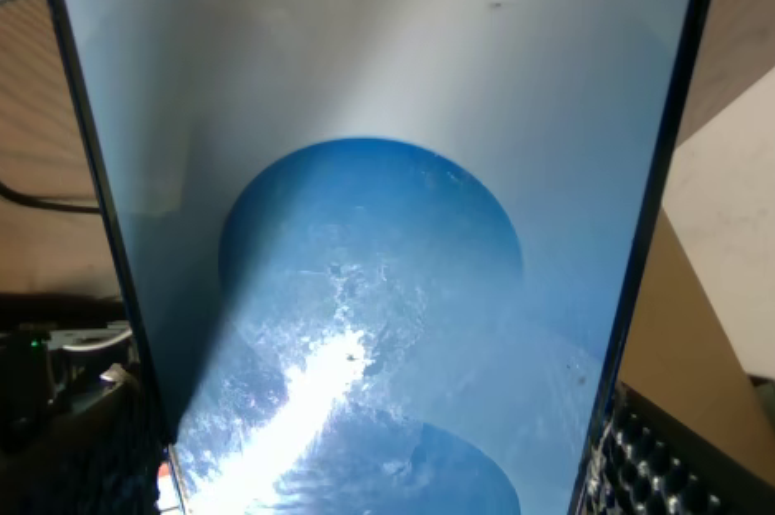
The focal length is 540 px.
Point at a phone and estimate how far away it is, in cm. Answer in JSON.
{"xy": [379, 93], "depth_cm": 6.6}
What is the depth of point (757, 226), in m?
0.670
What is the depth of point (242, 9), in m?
0.063
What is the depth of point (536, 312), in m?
0.076
